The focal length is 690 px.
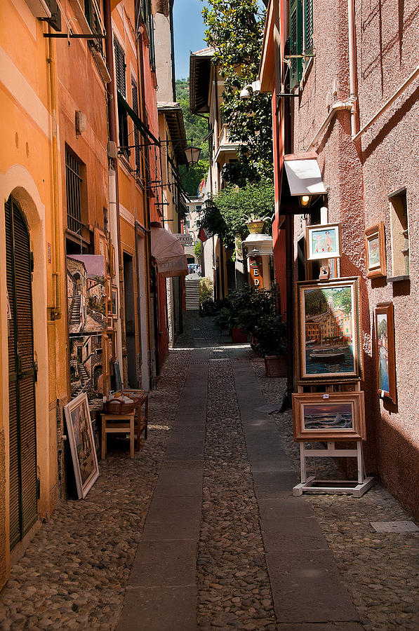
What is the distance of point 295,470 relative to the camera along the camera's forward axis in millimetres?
7156

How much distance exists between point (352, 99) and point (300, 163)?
161cm

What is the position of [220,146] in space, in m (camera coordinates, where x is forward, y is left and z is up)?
(27.47, -0.45, 6.74)

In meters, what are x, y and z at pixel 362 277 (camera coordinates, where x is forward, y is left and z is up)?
(6.69, -1.49, 0.37)

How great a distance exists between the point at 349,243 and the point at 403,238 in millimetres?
1093

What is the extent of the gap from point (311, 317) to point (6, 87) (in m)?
3.35

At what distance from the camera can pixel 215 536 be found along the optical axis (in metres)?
5.23

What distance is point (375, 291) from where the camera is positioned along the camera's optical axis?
6.30m

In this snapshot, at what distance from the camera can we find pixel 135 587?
424 cm

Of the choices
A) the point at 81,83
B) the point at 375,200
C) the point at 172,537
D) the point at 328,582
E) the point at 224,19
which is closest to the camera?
the point at 328,582

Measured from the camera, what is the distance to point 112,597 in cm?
411

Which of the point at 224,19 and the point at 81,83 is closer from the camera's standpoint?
the point at 81,83

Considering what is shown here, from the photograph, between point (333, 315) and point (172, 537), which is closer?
point (172, 537)

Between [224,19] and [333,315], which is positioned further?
[224,19]

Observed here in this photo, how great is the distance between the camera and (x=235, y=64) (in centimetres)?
2055

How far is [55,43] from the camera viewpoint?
20.2 ft

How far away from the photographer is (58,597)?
412cm

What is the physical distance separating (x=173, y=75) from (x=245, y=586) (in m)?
24.2

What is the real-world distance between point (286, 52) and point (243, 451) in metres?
6.35

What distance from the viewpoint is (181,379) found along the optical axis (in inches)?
614

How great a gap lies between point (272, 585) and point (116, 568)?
3.57 ft

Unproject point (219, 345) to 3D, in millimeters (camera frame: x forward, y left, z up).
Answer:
(24328, -348, -1080)

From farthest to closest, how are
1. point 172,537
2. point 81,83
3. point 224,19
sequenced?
1. point 224,19
2. point 81,83
3. point 172,537
